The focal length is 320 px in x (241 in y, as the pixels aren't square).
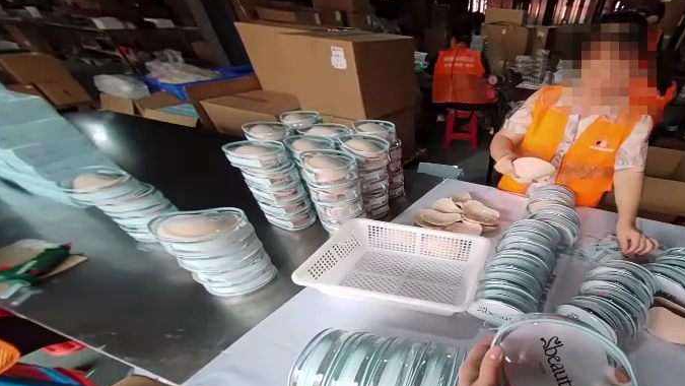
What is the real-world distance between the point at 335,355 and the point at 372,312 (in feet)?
0.656

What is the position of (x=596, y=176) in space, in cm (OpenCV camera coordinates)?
(82.6, -10.6, 92.0)

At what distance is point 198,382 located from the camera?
68.7 centimetres

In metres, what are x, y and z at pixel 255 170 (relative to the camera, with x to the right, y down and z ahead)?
(-0.217, -0.071, 1.086)

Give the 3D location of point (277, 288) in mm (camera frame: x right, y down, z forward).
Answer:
(-173, 344, 953)

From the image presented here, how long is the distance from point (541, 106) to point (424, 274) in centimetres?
80.3

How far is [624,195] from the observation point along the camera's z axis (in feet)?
2.532

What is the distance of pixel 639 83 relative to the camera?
6.551 feet

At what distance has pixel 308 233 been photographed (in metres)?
1.252

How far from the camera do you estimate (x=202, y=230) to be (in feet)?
2.735

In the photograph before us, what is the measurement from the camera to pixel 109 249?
1405 millimetres

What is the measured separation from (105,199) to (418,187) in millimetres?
967

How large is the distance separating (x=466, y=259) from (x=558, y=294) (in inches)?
11.20

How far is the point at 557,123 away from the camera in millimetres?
950

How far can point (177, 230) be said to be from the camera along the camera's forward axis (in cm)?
85.1

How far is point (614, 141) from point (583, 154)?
0.104m

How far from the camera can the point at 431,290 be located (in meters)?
0.775
